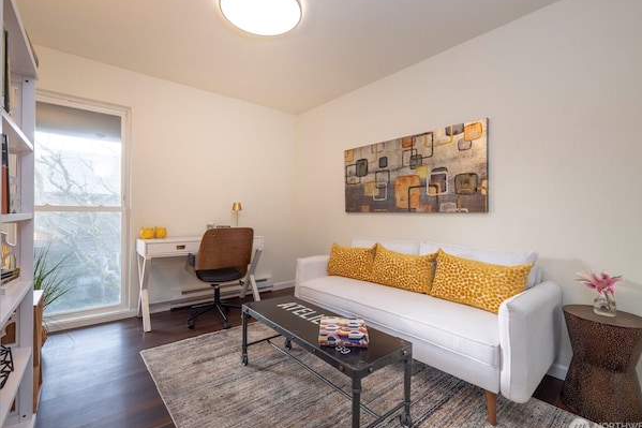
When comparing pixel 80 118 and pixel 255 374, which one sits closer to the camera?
pixel 255 374

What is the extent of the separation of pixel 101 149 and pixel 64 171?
0.36m

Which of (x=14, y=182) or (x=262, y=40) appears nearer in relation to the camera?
(x=14, y=182)

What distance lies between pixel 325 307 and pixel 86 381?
1.63 meters

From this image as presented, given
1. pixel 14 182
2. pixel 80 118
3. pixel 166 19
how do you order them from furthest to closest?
1. pixel 80 118
2. pixel 166 19
3. pixel 14 182

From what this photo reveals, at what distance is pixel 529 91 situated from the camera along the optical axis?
204 cm

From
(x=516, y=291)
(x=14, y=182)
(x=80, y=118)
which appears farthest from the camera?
(x=80, y=118)

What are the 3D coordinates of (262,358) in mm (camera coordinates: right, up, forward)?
(-421, -1040, 2095)

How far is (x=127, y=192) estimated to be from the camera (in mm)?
3009

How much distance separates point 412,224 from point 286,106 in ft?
7.55

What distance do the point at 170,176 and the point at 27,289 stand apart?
208cm

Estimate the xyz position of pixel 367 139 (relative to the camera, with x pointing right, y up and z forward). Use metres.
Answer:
(0.51, 0.81, 3.20)

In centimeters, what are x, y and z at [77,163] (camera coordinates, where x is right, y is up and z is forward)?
(-228, 47, 278)

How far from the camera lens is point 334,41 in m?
2.38

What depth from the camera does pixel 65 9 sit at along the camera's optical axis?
6.77ft

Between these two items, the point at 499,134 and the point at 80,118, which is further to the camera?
the point at 80,118

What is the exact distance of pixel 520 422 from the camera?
1.46 m

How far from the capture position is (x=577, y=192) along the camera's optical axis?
72.7 inches

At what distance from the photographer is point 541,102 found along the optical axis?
199cm

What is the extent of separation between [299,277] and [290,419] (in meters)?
1.37

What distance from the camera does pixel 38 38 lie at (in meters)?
2.40

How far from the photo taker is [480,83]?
2300 millimetres

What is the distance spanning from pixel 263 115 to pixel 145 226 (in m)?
1.97
